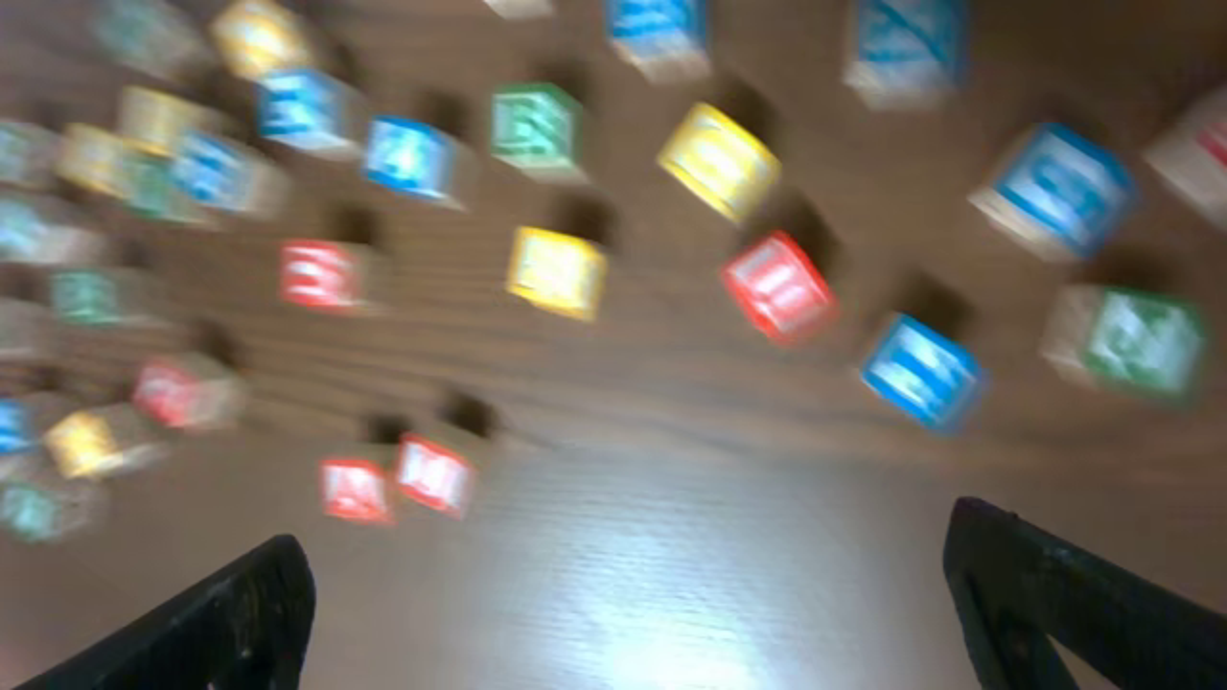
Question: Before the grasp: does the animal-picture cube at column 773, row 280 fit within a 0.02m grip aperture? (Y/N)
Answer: N

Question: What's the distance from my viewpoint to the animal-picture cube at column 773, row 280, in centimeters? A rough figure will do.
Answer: 25

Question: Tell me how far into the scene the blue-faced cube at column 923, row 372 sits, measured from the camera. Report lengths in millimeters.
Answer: 235

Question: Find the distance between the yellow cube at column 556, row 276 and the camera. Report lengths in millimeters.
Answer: 268

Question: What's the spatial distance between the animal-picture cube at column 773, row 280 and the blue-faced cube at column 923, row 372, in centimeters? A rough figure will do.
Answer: 7

